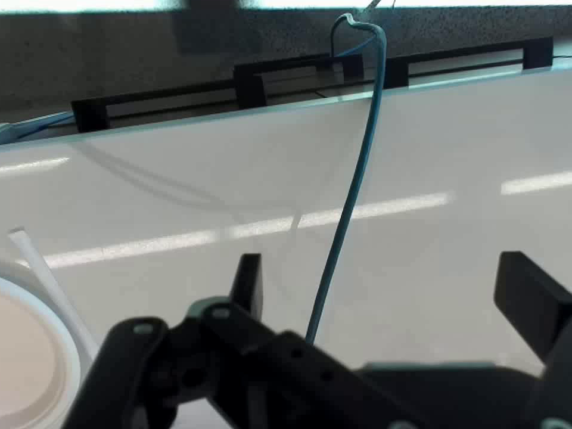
Pick the nearer of the spot at pixel (x=350, y=345) and the spot at pixel (x=69, y=194).
spot at pixel (x=69, y=194)

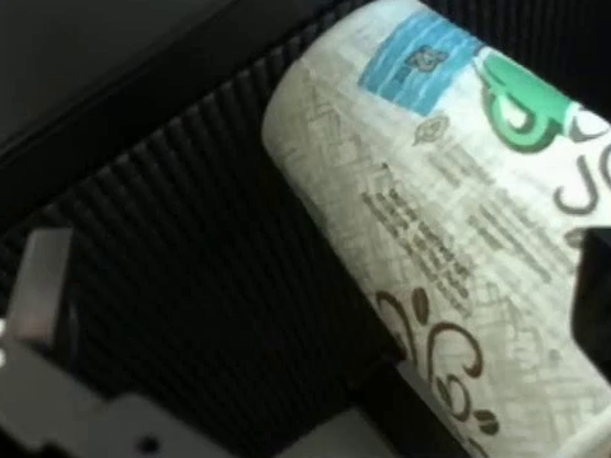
Pick the nearer of the spot at pixel (x=126, y=284) and the spot at pixel (x=345, y=373).
spot at pixel (x=126, y=284)

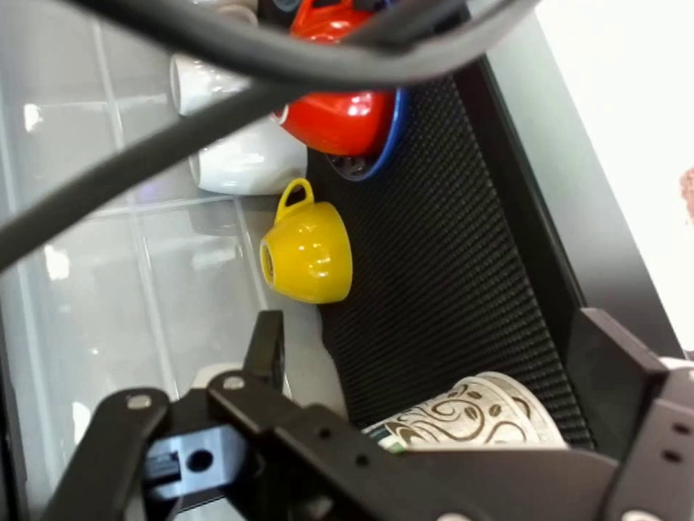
Pick the nearer of the spot at pixel (x=664, y=323) and the spot at pixel (x=608, y=464).
spot at pixel (x=608, y=464)

